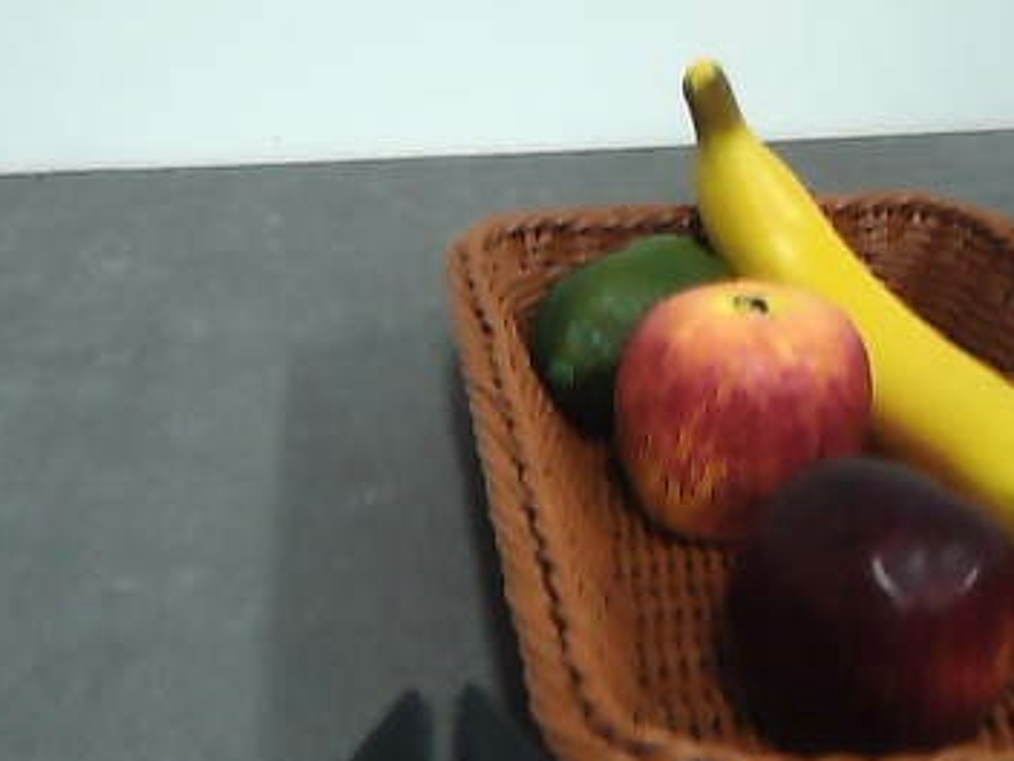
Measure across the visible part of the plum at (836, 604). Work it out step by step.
Actual size ≈ 6.0 cm
Edge pixels: (733, 568), (1007, 666)
Size in pixels = √((1007 - 733)² + (666 - 568)²) = 291 px
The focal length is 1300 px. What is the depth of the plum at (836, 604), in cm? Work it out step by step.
Distance = focal length · actual size / size in pixels = 1300 · 6.0 / 291 = 26.8 cm
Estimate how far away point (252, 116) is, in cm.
71.4
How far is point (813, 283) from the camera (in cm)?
41.0
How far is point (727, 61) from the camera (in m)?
0.73
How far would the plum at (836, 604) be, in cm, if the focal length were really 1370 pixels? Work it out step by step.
Distance = focal length · actual size / size in pixels = 1370 · 6.0 / 291 = 28.2 cm
